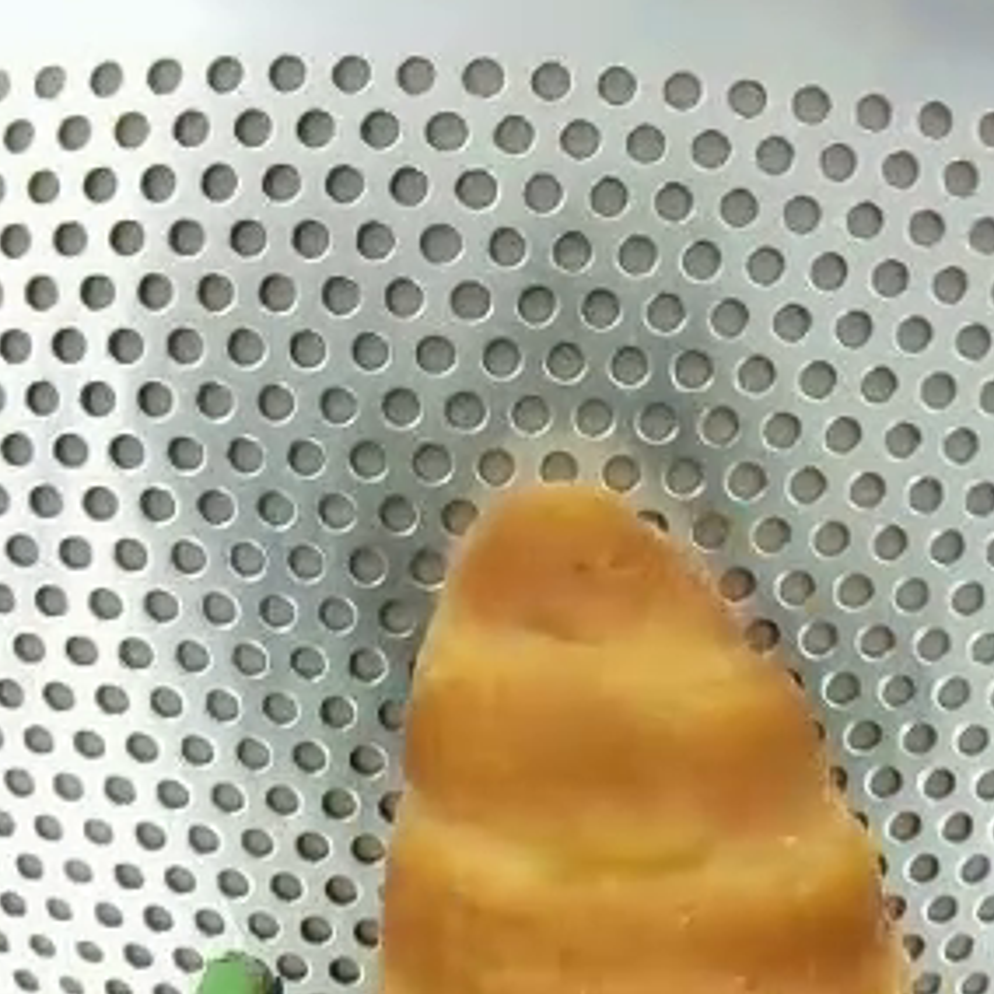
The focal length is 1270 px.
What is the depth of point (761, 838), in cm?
13.9
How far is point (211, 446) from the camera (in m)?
0.157
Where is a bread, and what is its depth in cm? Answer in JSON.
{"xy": [631, 967], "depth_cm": 13.4}
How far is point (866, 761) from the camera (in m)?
0.177
